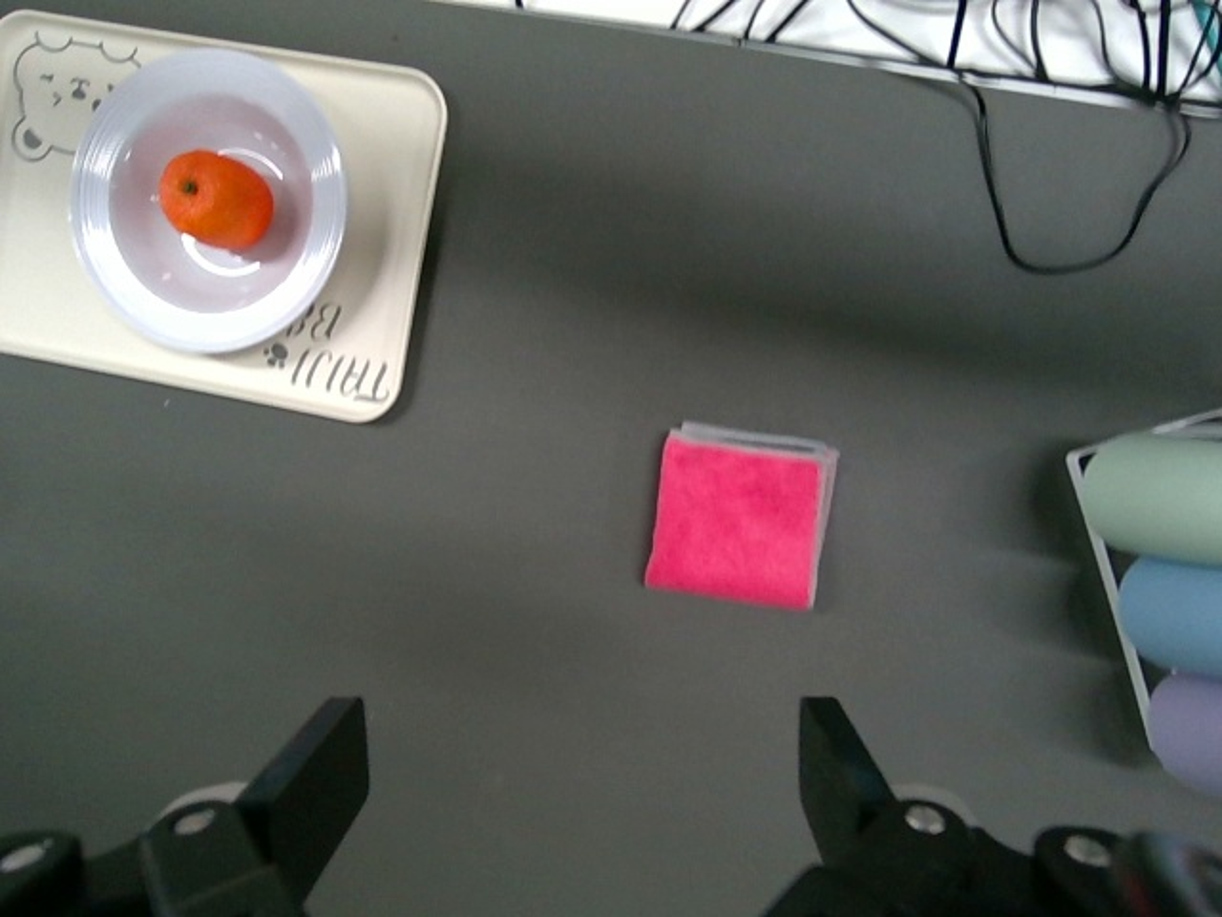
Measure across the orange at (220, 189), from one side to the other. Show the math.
Actual size ~ 6.4 cm
Opposite edges: (197, 239), (234, 160)
Apparent size = sqrt((234 - 197)**2 + (239 - 160)**2) = 87 px
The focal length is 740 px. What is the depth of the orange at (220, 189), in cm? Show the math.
Distance = focal length * actual size / apparent size = 740 * 6.4 / 87 = 54.4 cm
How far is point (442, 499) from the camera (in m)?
0.571
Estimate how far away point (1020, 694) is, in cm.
53.2
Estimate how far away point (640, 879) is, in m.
0.568
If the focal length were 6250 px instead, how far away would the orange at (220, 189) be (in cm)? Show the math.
Distance = focal length * actual size / apparent size = 6250 * 6.4 / 87 = 459.8 cm
